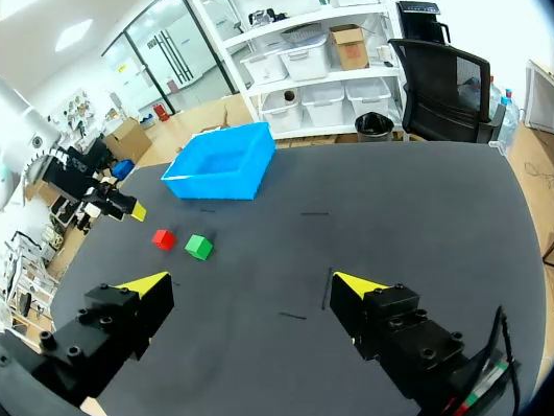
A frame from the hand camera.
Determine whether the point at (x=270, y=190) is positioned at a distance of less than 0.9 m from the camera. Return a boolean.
True

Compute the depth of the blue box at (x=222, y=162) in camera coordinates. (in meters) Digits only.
0.54

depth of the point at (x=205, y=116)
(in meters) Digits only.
2.85

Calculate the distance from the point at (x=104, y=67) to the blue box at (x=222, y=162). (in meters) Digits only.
5.21

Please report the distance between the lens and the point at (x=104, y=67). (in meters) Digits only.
2.94

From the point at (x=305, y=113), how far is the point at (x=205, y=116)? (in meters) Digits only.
1.88

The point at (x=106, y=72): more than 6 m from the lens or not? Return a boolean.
False

